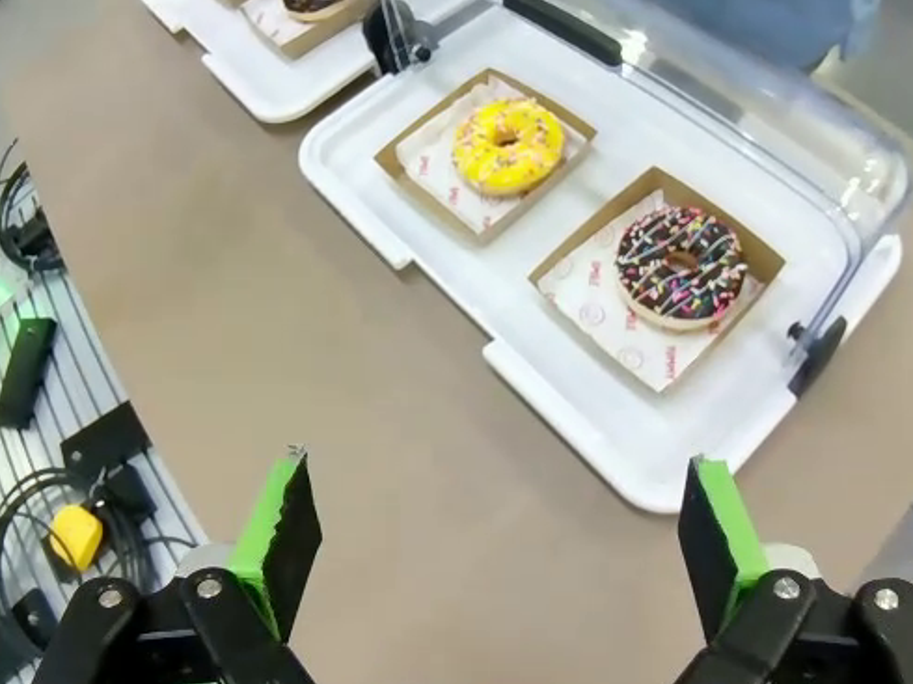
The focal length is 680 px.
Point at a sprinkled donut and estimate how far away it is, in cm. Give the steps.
Position in the image: (681, 269)
Edges: (618, 247), (740, 288)
Span in the image = sqrt((740 - 618)**2 + (288 - 247)**2) = 129 px
Actual span ~ 9.2 cm
Depth = focal length * actual span / span in the image = 680 * 9.2 / 129 = 48.5 cm
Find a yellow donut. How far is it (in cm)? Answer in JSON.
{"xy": [507, 148], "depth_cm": 54.5}
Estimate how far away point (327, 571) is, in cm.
43.3
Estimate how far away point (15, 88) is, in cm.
82.3
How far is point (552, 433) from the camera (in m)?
0.46
